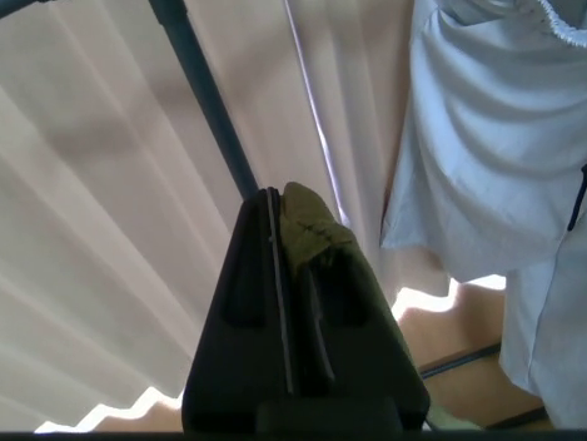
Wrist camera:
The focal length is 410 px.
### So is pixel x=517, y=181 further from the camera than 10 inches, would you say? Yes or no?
Yes.

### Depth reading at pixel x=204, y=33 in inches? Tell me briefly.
It's about 18.3 inches away.

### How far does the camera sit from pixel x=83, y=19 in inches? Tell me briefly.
The depth is 16.2 inches.

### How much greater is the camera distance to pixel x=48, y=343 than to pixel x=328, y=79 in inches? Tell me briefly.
8.7 inches more distance.

